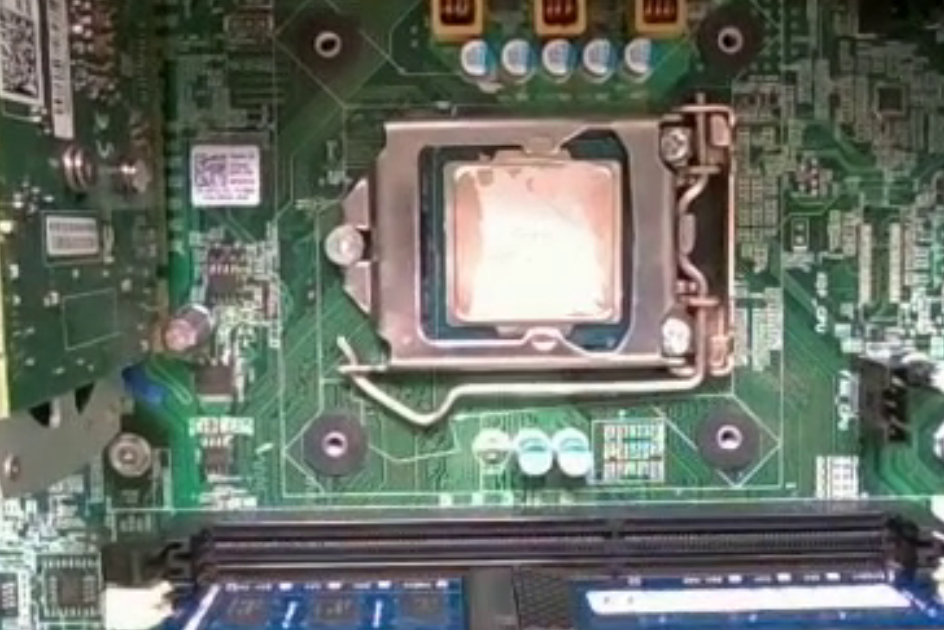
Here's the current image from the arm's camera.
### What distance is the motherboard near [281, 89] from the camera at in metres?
I'd estimate 0.19 metres.

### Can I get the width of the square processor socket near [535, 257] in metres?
About 0.03 metres across.

